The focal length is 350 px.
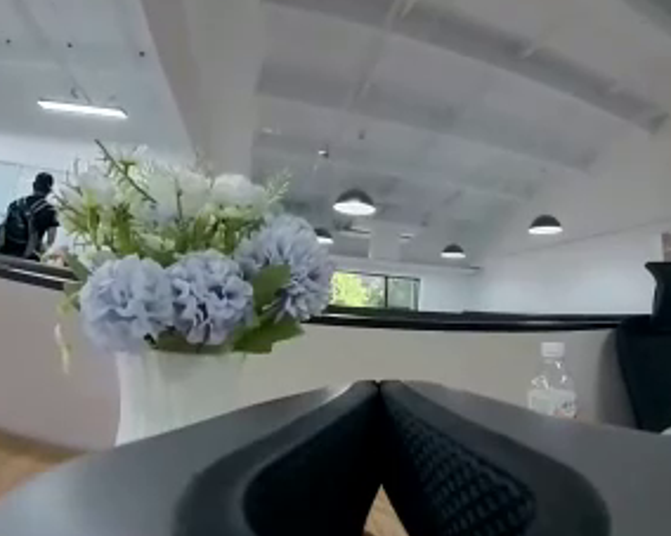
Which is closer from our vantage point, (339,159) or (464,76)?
(464,76)

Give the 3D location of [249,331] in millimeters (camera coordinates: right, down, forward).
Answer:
(-46, 34, 191)

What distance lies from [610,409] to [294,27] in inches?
142.57

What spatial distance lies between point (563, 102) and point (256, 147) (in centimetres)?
421.7

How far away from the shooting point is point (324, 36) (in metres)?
3.017

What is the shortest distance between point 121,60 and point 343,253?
4380 mm

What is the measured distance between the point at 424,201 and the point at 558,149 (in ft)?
7.892

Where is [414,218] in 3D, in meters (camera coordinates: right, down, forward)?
(1.425, -0.884, 6.285)

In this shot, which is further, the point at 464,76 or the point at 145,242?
the point at 464,76

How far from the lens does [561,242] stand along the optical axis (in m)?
5.104

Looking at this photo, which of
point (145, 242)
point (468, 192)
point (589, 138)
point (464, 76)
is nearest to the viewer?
point (145, 242)

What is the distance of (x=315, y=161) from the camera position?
521.3 cm

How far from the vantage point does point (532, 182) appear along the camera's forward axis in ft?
17.805

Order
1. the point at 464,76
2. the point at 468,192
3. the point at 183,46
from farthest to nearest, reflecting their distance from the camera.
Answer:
the point at 468,192, the point at 464,76, the point at 183,46

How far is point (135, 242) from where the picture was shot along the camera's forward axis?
0.178m

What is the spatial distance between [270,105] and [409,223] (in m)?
3.299

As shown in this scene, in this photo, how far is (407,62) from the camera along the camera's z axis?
3.267 metres

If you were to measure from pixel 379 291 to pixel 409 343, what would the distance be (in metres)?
5.636

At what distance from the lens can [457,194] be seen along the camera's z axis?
232.07 inches

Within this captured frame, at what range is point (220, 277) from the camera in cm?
15.8

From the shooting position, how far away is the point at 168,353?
175 millimetres

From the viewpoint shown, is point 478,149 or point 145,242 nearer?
point 145,242

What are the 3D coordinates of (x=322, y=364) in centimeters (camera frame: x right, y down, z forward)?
(-2.1, 14.8, 54.9)
